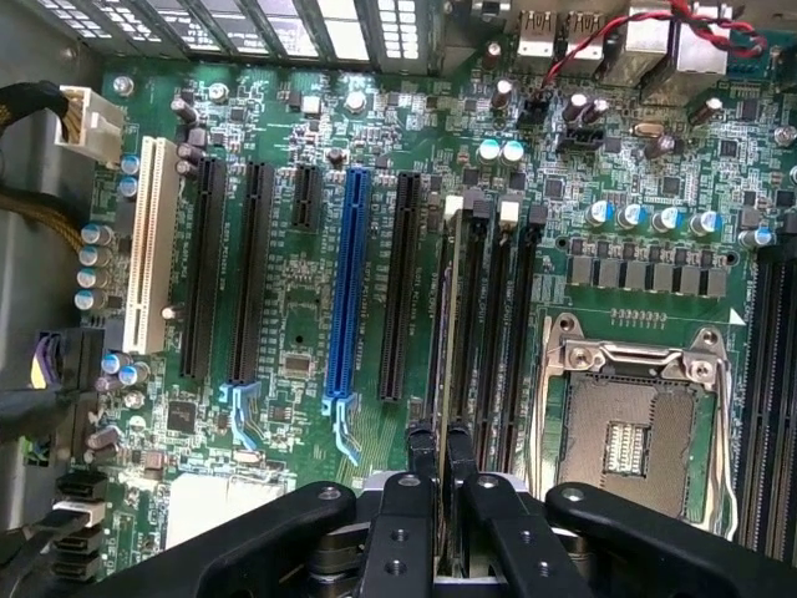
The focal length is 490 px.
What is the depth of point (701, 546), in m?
0.083
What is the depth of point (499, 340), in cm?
19.5
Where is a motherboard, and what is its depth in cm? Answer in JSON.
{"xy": [293, 313], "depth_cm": 20.4}
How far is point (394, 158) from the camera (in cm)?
20.2
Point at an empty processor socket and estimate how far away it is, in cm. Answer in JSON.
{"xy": [635, 430], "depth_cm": 19.3}
